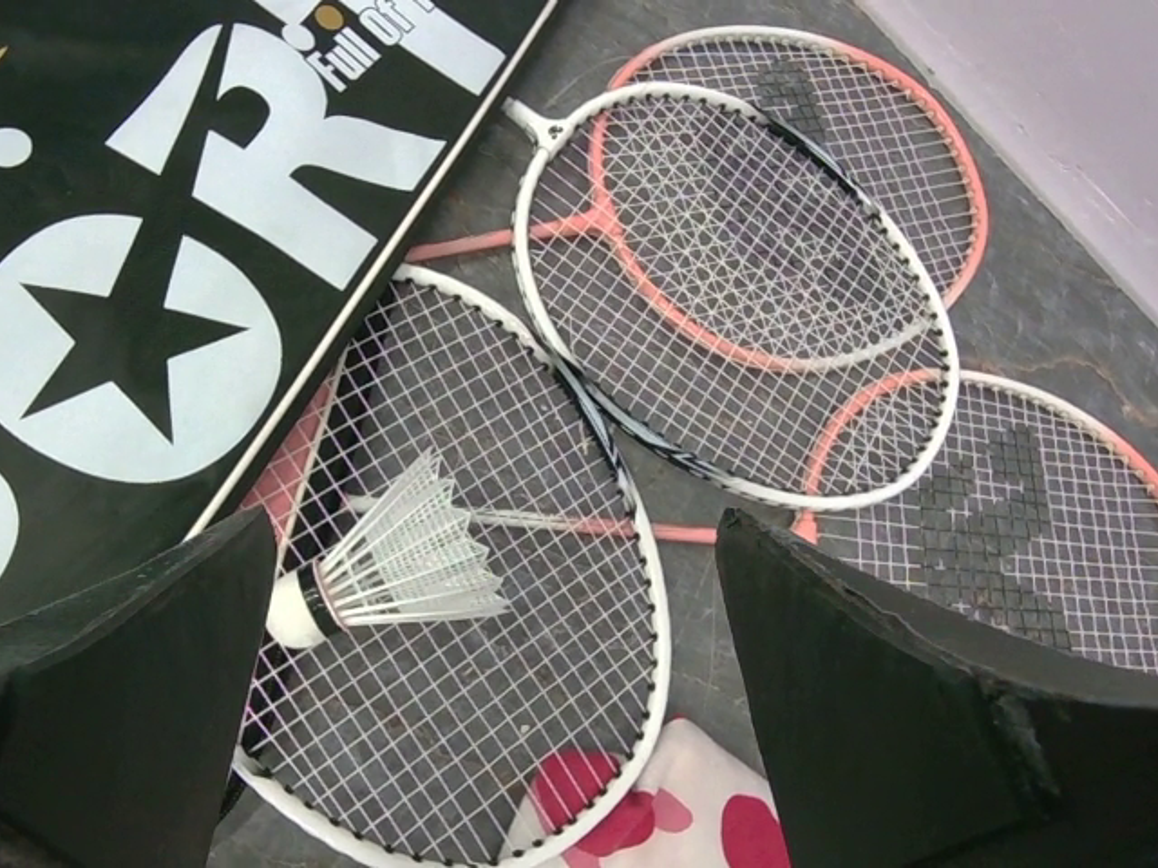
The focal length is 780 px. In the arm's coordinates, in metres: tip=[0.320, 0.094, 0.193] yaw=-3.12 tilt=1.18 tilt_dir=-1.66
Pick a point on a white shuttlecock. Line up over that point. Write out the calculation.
White shuttlecock: pixel (402, 574)
Going straight down, the gripper lands at: (410, 581)
Gap right in the image ≈ -0.003 m
Gap up in the image ≈ 0.002 m
Image right, in the arm's axes = (cos(yaw), sin(yaw)) = (cos(-3.12), sin(-3.12)) = (-1.000, -0.022)
Image up, in the arm's axes = (-sin(yaw), cos(yaw)) = (0.022, -1.000)
Move = gap right × image right + gap up × image up = -0.003 × (-1.000, -0.022) + 0.002 × (0.022, -1.000) = (0.003, -0.002) m
Goal = tip + move = (0.320, 0.094) + (0.003, -0.002) = (0.323, 0.092) m
Distance to move = √(0.003² + (-0.002)²) = 0.004 m
Lined up already (within 0.02 m)? 0.004 < 0.02, so yes
